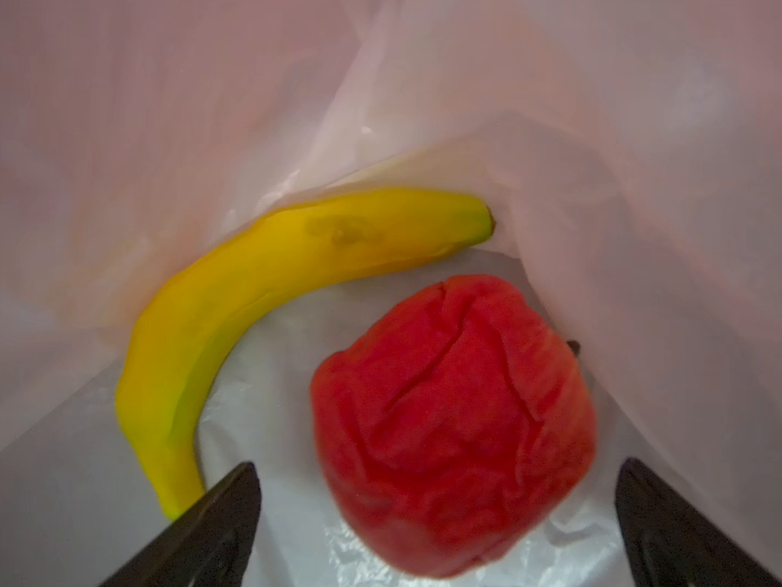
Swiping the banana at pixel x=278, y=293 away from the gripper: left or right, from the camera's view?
Left
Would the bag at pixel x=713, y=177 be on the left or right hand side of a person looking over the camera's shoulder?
Right
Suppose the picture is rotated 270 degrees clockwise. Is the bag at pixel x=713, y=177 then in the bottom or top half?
Top
